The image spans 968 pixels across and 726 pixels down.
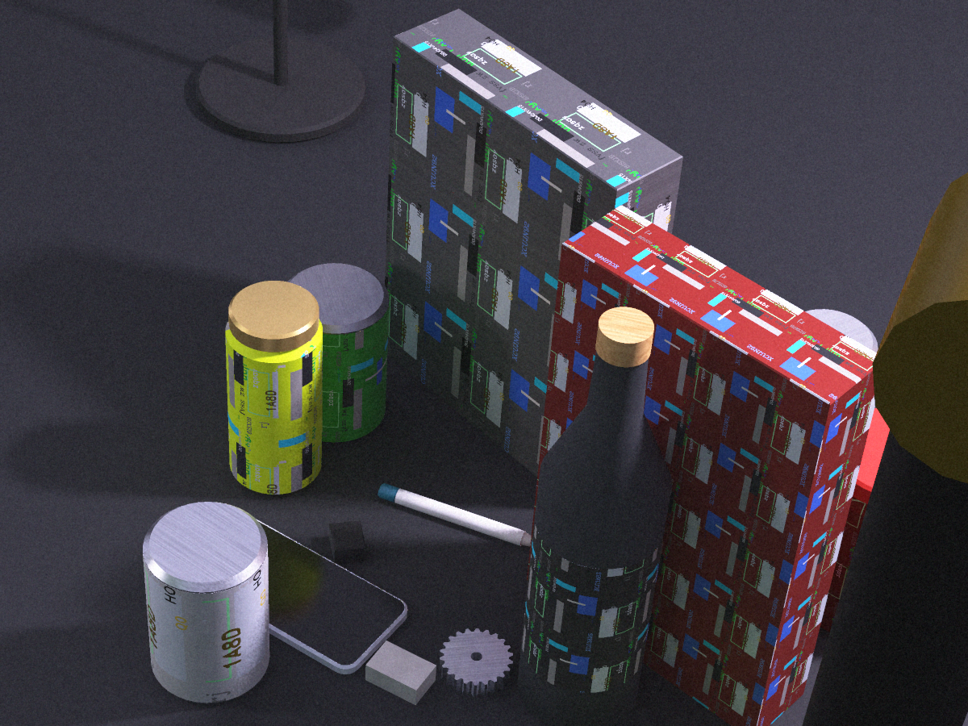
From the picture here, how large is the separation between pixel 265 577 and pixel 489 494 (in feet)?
0.768

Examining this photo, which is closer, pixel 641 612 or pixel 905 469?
pixel 905 469

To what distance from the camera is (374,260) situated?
161.9 centimetres

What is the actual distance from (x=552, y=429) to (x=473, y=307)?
0.171 metres

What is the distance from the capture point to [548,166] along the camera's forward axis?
1.288m

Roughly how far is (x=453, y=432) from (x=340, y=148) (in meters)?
0.351

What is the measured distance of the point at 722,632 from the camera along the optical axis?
125.6 centimetres

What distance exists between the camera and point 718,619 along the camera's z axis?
4.109 ft

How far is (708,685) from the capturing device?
1.291 m

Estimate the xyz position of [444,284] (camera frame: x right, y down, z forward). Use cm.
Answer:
(-2.7, -5.4, 143.6)

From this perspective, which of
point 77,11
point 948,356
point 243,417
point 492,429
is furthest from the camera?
point 77,11

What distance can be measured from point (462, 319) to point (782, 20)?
62.8 centimetres

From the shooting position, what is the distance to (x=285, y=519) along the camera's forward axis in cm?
140.6

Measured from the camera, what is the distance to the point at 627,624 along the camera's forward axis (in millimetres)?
1225

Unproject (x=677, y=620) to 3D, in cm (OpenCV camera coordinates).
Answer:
(11.9, 15.9, 128.2)

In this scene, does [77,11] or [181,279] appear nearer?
[181,279]

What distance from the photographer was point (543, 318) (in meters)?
1.362
